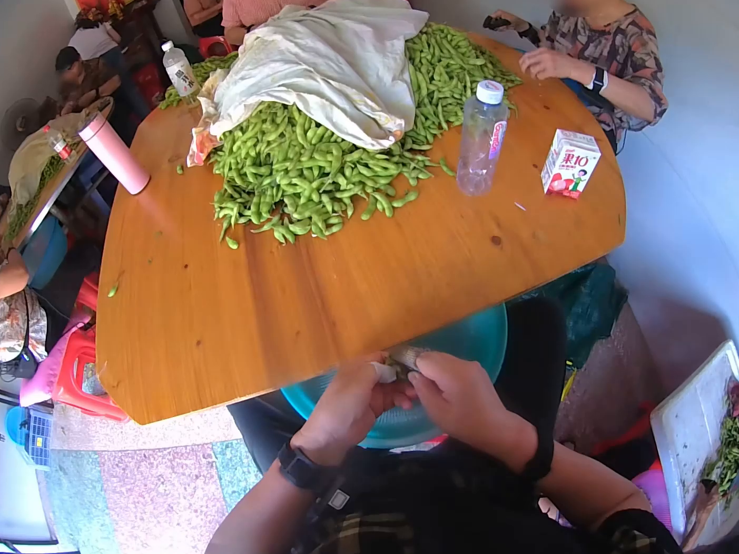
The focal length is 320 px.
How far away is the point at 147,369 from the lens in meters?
0.400

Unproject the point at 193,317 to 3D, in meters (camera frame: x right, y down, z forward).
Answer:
(-0.262, 0.058, 0.430)

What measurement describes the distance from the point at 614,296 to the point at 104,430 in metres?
2.430

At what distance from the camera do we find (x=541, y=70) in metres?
0.564

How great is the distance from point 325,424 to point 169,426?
124.5cm

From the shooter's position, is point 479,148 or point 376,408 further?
point 479,148

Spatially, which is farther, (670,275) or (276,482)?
(670,275)

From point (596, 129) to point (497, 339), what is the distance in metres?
0.538

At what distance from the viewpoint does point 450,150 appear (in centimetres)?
51.7

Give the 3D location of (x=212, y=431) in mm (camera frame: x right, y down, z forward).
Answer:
(-623, 598, 1060)

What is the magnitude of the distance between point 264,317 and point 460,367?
0.260 metres

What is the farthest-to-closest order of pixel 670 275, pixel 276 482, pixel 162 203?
pixel 670 275, pixel 162 203, pixel 276 482

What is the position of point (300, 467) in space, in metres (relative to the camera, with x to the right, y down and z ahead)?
(-0.070, 0.189, 0.278)

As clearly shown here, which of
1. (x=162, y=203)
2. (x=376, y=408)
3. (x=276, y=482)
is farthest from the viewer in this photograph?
(x=162, y=203)

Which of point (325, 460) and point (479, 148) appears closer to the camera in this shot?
point (325, 460)

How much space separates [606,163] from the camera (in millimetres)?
494

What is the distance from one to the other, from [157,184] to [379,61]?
0.536 m

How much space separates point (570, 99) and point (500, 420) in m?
0.769

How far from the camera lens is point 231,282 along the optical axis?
449mm

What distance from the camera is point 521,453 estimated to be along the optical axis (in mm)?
264

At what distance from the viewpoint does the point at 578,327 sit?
3.445ft

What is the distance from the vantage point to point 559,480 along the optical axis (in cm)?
24.6

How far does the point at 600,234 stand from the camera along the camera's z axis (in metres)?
0.418
